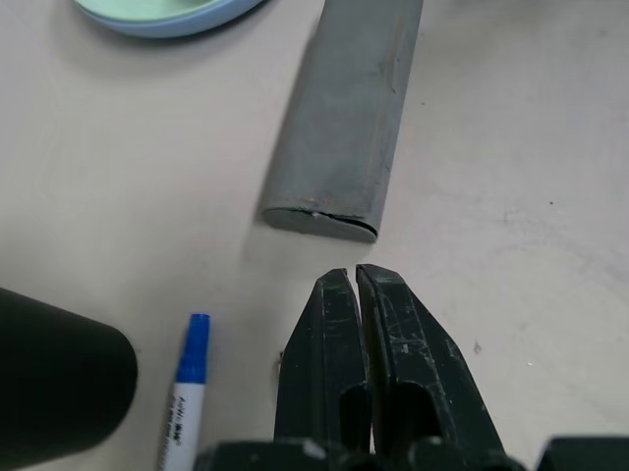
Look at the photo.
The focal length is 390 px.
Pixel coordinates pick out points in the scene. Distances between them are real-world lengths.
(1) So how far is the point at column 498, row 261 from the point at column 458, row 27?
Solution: 14.4 centimetres
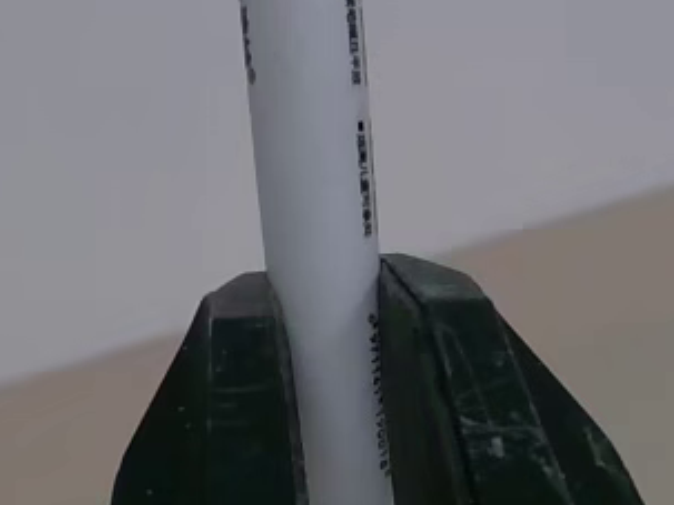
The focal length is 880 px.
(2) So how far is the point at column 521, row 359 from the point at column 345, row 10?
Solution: 3.9 centimetres
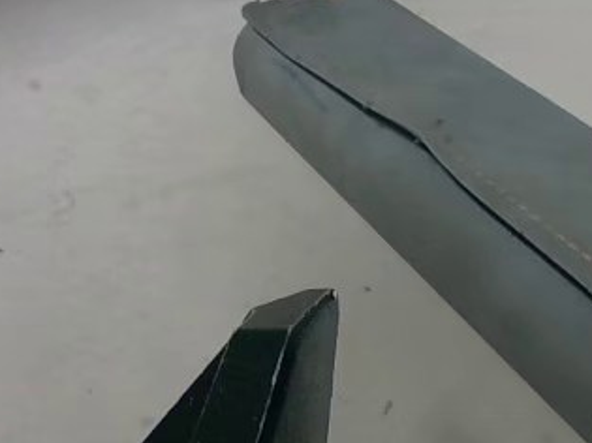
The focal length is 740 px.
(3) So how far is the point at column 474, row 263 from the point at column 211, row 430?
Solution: 7.6 centimetres
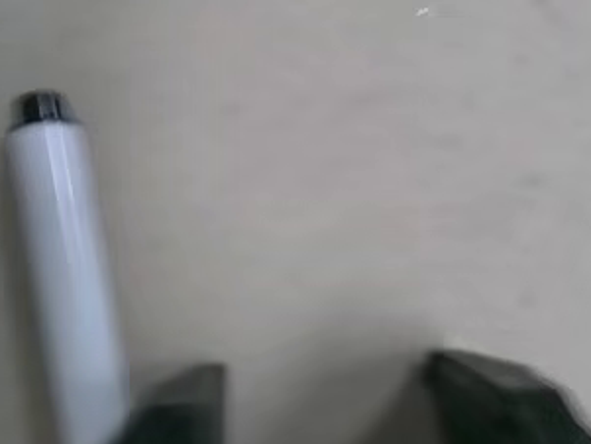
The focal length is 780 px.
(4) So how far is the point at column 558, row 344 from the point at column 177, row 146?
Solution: 6.1 centimetres
